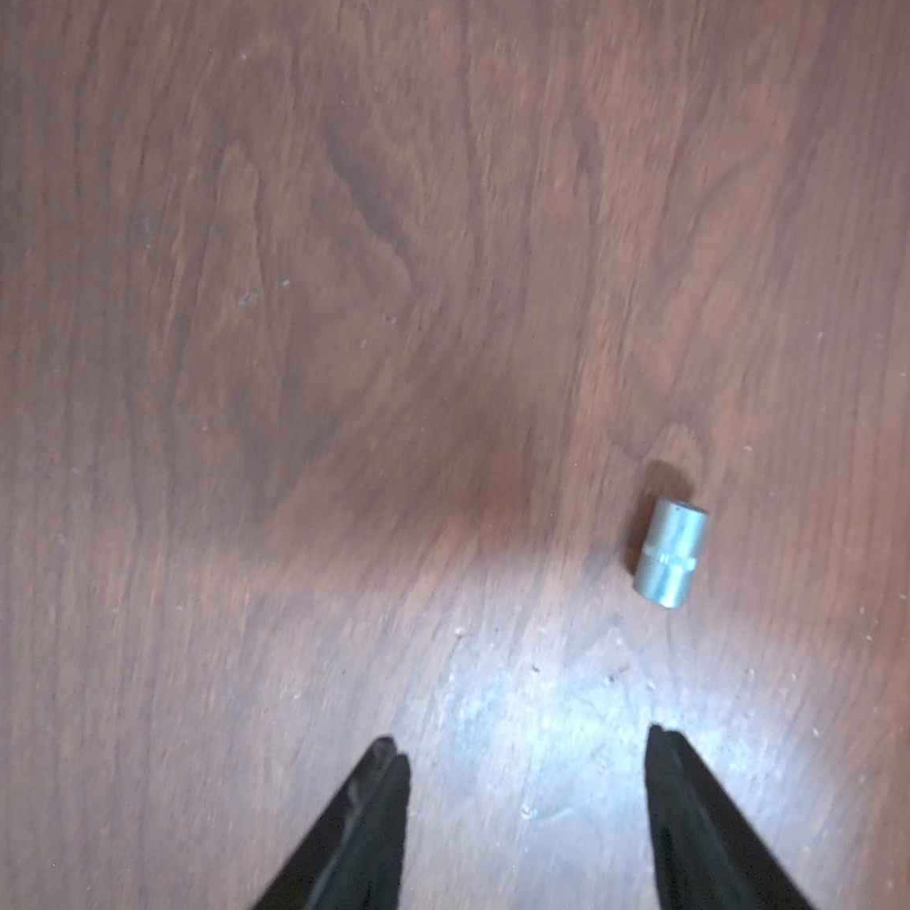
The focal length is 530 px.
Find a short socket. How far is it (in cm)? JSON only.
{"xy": [673, 544], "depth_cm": 13.4}
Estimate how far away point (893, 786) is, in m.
0.162
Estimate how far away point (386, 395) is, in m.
0.135
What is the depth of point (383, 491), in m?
0.138
